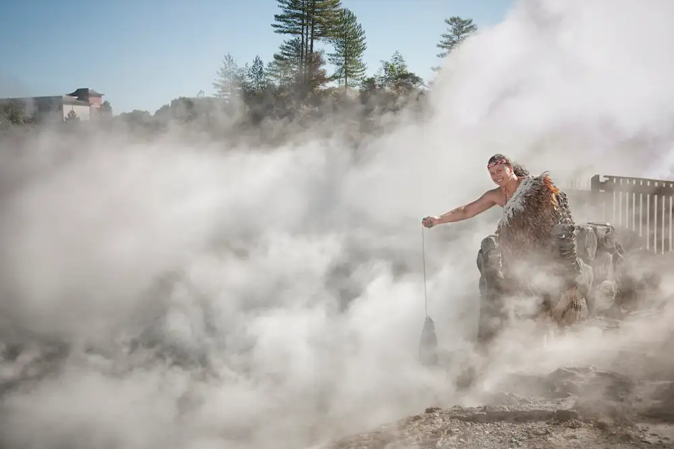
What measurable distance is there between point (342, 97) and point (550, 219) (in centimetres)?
2665

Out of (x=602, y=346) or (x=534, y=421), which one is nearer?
(x=534, y=421)

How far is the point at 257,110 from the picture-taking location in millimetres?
23219

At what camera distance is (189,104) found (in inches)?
458

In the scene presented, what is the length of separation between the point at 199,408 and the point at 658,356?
14.1 feet

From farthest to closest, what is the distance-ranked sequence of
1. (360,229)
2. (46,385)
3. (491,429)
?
(360,229), (46,385), (491,429)

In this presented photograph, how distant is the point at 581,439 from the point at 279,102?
2649cm

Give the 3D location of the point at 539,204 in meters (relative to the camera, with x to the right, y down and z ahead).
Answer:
(1.59, -0.15, 4.18)

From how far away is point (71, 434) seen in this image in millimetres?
5348

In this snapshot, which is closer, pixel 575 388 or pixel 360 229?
pixel 575 388

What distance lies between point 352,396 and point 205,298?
110 inches

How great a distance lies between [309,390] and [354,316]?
129 centimetres

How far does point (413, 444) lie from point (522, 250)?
1887 mm

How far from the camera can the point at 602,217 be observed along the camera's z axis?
852 centimetres

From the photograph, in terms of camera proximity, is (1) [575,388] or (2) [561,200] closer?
(1) [575,388]

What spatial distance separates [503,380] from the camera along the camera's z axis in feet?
13.5

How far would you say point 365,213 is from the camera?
9477 millimetres

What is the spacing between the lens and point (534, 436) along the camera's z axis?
3078mm

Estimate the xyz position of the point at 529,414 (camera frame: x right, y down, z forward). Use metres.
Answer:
(1.20, 1.19, 3.32)

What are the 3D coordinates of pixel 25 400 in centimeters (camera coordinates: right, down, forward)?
(-337, 190, 576)

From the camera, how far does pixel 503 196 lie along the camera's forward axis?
4.33 meters

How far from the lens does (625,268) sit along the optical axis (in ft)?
21.5

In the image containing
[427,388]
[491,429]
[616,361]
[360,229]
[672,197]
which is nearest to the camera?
[491,429]
